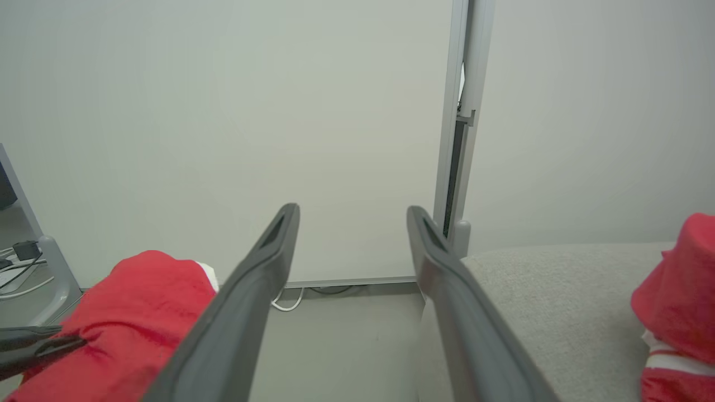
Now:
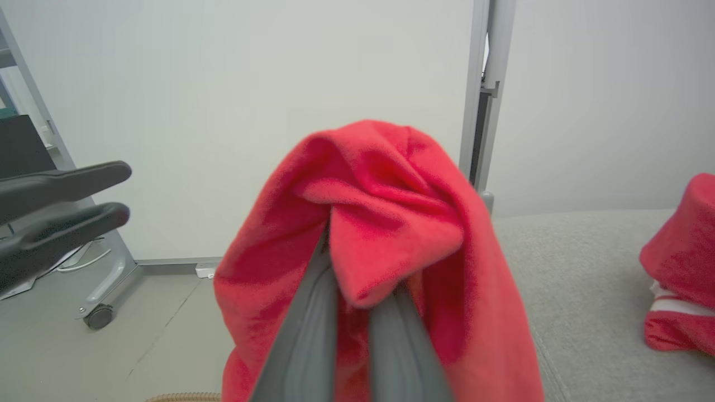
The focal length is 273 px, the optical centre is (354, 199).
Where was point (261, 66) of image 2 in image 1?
[230, 85]
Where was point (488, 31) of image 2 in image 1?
[464, 62]
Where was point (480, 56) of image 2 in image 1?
[456, 89]
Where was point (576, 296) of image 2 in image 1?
[563, 346]
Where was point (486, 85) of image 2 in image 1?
[462, 113]
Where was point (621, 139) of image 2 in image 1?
[592, 171]
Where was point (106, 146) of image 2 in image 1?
[55, 162]
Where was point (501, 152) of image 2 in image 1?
[477, 181]
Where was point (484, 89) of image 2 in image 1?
[460, 118]
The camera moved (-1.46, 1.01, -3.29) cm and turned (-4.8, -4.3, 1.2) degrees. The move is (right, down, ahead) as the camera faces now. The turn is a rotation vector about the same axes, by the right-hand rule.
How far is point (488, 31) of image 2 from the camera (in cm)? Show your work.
In image 1: (464, 62)
Lens distortion: small
Without the rotation = (464, 62) rotated by (4.8, 4.3, -1.2) degrees = (491, 24)
Disparity in y = 24 - 31 = -7 px, too small to triangulate
Estimated depth ~ 52.2 cm
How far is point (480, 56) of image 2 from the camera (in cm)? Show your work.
In image 1: (456, 89)
Lens distortion: small
Without the rotation = (456, 89) rotated by (4.8, 4.3, -1.2) degrees = (482, 55)
Disparity in x = 482 - 480 = 2 px, too small to triangulate
Estimated depth ~ 53.7 cm
